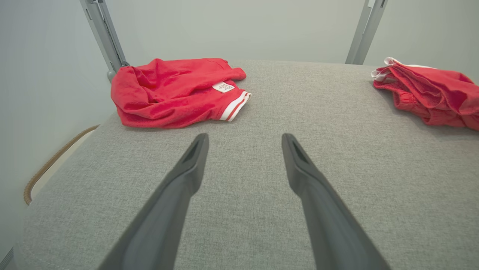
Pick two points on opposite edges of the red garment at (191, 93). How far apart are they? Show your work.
Physical span ~ 19.9 cm
Opposite edges: (111, 94), (249, 93)
Span in pixels = sqrt((249 - 111)**2 + (94 - 93)**2) = 138 px
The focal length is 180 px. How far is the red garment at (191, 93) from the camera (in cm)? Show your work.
Depth = focal length * physical span / span in pixels = 180 * 19.9 / 138 = 26.0 cm
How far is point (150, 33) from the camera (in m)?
0.747
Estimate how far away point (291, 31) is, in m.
0.692
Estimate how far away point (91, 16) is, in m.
0.616
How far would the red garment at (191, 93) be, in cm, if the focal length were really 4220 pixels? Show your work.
Depth = focal length * physical span / span in pixels = 4220 * 19.9 / 138 = 608.5 cm
